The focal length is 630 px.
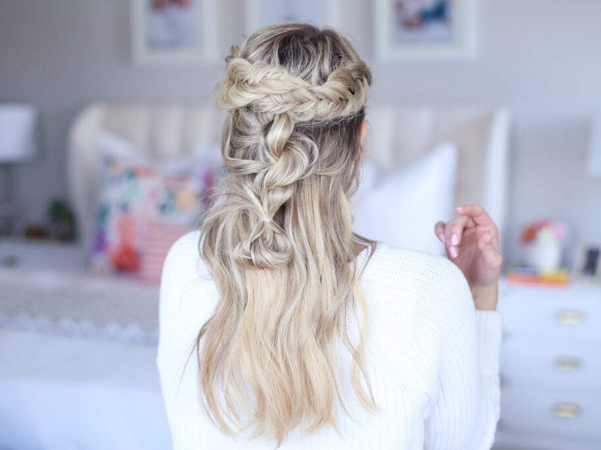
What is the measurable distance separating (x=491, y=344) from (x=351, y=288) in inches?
16.5

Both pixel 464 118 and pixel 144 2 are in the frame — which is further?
pixel 144 2

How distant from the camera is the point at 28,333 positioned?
1872 millimetres

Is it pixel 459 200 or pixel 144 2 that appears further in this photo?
pixel 144 2

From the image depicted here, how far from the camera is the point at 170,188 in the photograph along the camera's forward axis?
8.62 ft

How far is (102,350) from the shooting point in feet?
5.72

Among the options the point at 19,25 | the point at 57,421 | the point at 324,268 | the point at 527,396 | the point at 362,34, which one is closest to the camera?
the point at 324,268

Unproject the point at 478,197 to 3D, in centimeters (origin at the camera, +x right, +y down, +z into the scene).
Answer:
(72, -11, 256)

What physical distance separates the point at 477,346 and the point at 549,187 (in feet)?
6.02

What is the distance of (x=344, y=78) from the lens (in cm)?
95

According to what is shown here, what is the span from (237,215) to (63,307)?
1.38 m

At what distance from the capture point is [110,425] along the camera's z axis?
4.94ft

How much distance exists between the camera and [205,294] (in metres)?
1.01

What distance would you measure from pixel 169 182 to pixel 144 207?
15 centimetres

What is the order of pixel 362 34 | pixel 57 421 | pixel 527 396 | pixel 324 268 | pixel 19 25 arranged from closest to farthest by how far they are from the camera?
pixel 324 268 → pixel 57 421 → pixel 527 396 → pixel 362 34 → pixel 19 25

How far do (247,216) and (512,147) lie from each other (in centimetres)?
199

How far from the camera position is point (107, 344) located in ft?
5.87

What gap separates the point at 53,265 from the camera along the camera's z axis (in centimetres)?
283

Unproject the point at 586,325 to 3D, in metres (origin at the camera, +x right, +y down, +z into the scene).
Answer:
(1.03, 0.36, 2.27)

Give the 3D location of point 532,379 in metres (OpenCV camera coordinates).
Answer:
(0.87, 0.58, 2.35)

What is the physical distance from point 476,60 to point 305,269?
202 centimetres

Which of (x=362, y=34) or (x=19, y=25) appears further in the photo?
(x=19, y=25)

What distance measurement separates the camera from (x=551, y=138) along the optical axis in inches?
102
